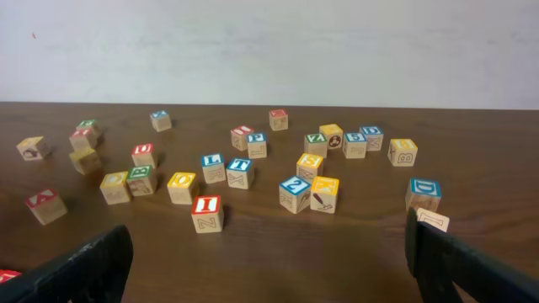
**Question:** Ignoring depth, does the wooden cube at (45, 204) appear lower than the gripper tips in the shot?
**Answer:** Nope.

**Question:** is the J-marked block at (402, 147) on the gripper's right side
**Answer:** Yep.

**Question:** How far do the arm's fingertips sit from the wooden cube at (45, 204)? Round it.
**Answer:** Estimated at 14 in.

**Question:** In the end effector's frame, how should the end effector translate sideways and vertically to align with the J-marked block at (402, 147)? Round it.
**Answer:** The gripper should go 8 in to the right and 4 in down.

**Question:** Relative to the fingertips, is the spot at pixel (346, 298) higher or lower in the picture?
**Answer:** The spot at pixel (346, 298) is lower in the picture.

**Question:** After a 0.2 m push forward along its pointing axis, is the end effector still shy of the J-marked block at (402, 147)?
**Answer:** Yep.

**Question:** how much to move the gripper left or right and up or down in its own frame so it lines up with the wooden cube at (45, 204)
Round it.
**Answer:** In the tool frame, pointing the fingers straight at the wooden cube at (45, 204) calls for a shift of 11 in to the left and 5 in down.

